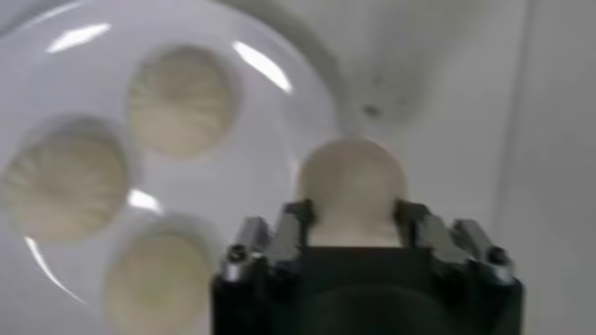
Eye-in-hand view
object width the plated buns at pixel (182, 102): 8.9 cm
